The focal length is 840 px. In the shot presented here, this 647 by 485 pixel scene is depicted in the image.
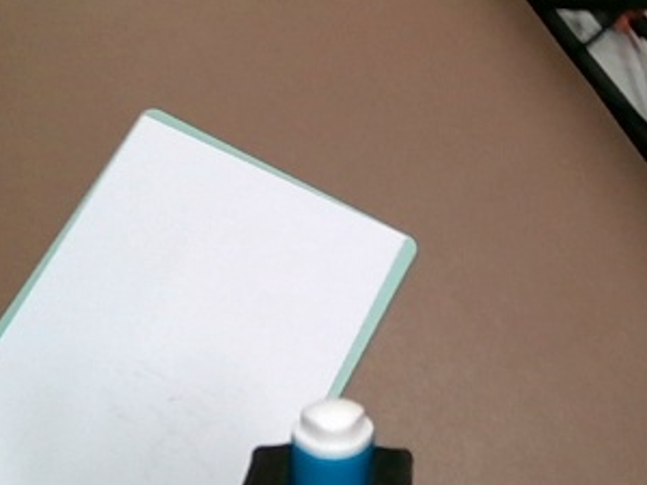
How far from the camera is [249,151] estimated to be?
603 mm

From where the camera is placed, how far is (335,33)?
2.063 ft

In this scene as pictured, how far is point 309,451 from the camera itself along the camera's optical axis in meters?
0.142

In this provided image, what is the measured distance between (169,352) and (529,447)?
0.791 feet

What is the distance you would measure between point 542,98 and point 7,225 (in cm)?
39.1

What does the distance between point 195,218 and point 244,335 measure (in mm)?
90

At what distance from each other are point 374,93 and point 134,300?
8.82 inches

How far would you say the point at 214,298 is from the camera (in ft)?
1.868

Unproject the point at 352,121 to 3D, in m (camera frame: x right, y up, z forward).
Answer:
(0.022, 0.088, 0.606)

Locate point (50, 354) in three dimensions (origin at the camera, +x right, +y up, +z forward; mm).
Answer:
(-176, -72, 563)

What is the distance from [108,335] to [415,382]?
0.204 metres

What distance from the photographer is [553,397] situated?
54.0 cm

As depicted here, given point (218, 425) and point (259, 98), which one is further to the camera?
point (259, 98)

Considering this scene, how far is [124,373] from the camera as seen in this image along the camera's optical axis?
55.7cm

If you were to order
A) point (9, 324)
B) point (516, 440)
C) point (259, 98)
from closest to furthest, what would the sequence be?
1. point (516, 440)
2. point (9, 324)
3. point (259, 98)

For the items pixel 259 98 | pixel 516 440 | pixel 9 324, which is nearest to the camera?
pixel 516 440

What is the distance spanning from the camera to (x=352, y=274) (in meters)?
0.570

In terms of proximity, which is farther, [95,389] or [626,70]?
[626,70]

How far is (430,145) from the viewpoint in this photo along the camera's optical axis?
59.8 cm

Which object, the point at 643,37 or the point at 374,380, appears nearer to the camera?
the point at 374,380

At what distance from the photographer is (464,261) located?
571 millimetres

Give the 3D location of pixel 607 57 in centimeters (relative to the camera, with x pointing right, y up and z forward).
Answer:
(21.9, 14.3, 62.1)

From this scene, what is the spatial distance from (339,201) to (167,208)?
0.393 ft
